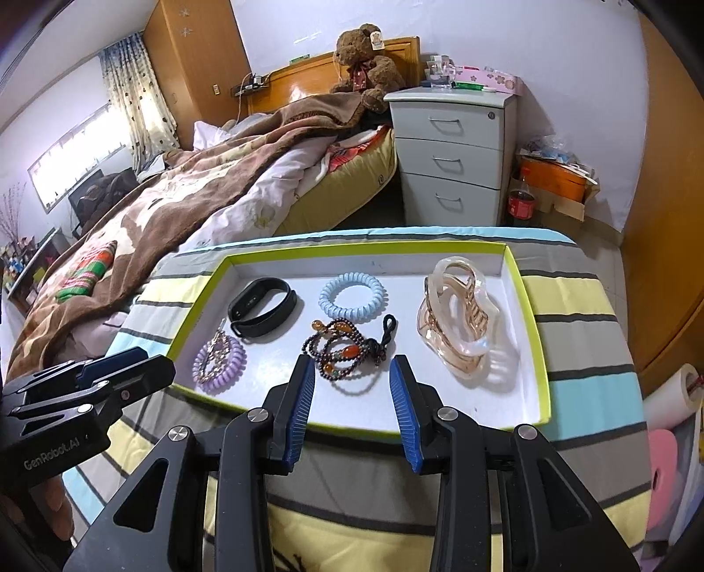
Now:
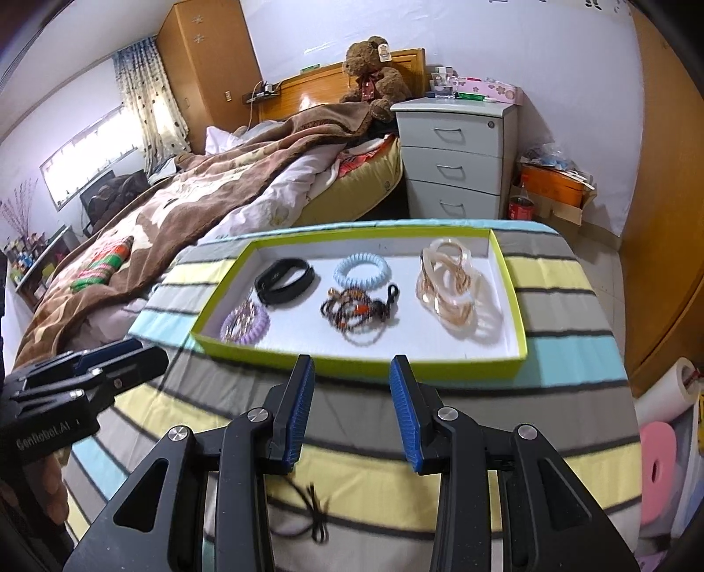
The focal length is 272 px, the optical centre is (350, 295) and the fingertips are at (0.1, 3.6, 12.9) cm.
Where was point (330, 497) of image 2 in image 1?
[319, 565]
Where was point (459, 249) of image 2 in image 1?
[470, 272]
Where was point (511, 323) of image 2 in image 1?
[531, 368]
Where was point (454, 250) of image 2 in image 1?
[464, 272]
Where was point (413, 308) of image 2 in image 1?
[414, 345]
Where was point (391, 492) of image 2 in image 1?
[386, 560]
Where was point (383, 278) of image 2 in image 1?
[377, 306]
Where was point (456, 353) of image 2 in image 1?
[464, 402]
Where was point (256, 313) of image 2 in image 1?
[230, 348]
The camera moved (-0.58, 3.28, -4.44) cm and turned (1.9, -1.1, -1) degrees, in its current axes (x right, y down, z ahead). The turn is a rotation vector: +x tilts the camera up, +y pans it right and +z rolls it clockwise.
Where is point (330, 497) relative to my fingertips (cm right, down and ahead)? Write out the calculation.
In image 1: (319, 565)
Lens distortion: too large to triangulate
Depth: about 13.9 cm
Right of the camera: about -1.3 cm
Down from the camera: about 13.0 cm
Offset = (right, down, depth) - fingertips = (-1.3, 13.0, 13.9) - (0.1, 3.6, 12.9) = (-1.4, 9.4, 1.0) cm
Would the fingertips close on that exact spot? no
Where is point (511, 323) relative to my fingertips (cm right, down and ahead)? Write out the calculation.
In image 1: (531, 368)
Lens distortion: too large to triangulate
Depth: about 18.0 cm
Right of the camera: about 12.3 cm
Down from the camera: about 2.1 cm
Offset = (right, down, depth) - fingertips = (12.3, 2.1, 18.0) - (0.1, 3.6, 12.9) = (12.2, -1.5, 5.1) cm
Would the fingertips close on that exact spot? no
